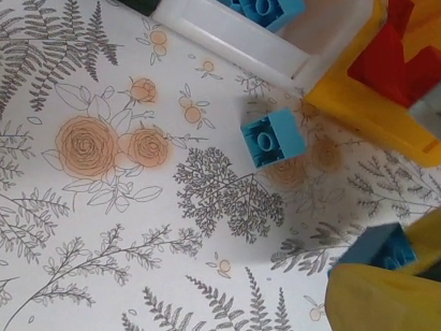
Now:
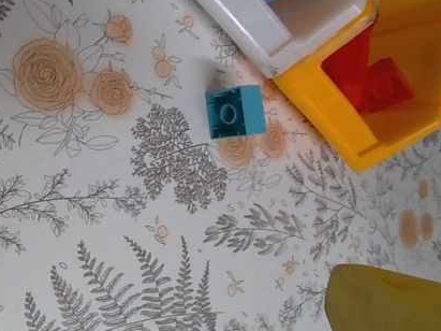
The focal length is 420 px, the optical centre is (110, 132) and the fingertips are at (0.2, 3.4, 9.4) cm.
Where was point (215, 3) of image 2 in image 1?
[223, 46]
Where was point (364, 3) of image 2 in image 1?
[371, 8]
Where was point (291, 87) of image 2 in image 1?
[325, 102]
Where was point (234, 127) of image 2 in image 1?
[273, 153]
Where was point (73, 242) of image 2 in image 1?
[138, 289]
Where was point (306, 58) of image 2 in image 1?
[329, 72]
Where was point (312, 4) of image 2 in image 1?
[322, 21]
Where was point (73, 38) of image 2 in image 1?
[103, 109]
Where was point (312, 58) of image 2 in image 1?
[335, 70]
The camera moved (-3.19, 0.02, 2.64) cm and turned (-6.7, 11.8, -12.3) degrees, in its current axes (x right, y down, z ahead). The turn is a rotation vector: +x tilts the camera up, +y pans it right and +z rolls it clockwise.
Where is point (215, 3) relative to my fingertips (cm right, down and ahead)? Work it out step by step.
Same point in image 1: (223, 46)
Lens distortion: small
With the camera's turn undone = (223, 46) rotated by (6.7, -11.8, 12.3) degrees = (157, 15)
Shift in x = 157 - 215 = -58 px
Pixels from centre = 157 - 110 = 47 px
Depth = (focal length · move right - pixels from centre · move ahead) / shift = (420 · (-3.19) - 47 · 2.64) / (-58) = (-1339.8 - 124.08) / (-58) = -1463.88 / (-58) = 25.2 cm
Right of the camera = (x - centre x) · depth / focal length = (215 - 110) · 25.2 / 420 = 6.3 cm
Down from the camera = (y - centre y) · depth / focal length = (3 - 132) · 25.2 / 420 = -7.7 cm
Offset = (right, down, depth) - fingertips = (6.3, -7.7, 25.2) - (0.2, 3.4, 9.4) = (6.1, -11.1, 15.8) cm
Between the fingers? no
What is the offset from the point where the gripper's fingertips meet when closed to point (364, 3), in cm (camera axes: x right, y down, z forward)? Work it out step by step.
Same point in image 1: (371, 8)
Lens distortion: small
With the camera's turn undone = (371, 8) rotated by (6.7, -11.8, 12.3) degrees = (293, 15)
Shift in x = 293 - 364 = -71 px
Pixels from centre = 293 - 110 = 183 px
Depth = (focal length · move right - pixels from centre · move ahead) / shift = (420 · (-3.19) - 183 · 2.64) / (-71) = (-1339.8 - 483.12) / (-71) = -1822.92 / (-71) = 25.7 cm
Right of the camera ≈ 15.8 cm
Down from the camera ≈ -8.0 cm
Offset = (right, down, depth) - fingertips = (15.8, -8.0, 25.7) - (0.2, 3.4, 9.4) = (15.6, -11.4, 16.3) cm
Between the fingers? no
